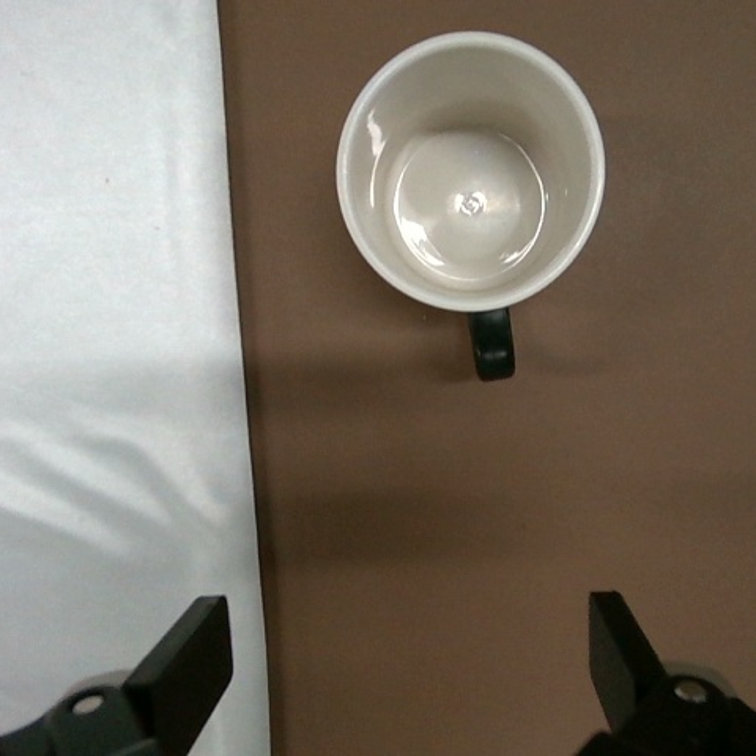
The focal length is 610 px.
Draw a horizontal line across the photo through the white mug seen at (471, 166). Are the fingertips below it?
Yes.
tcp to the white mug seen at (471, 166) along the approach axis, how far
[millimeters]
Something like 149 mm.
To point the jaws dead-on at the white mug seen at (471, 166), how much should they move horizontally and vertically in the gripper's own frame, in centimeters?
It's 2.2 cm right and 14.8 cm up in the gripper's frame.
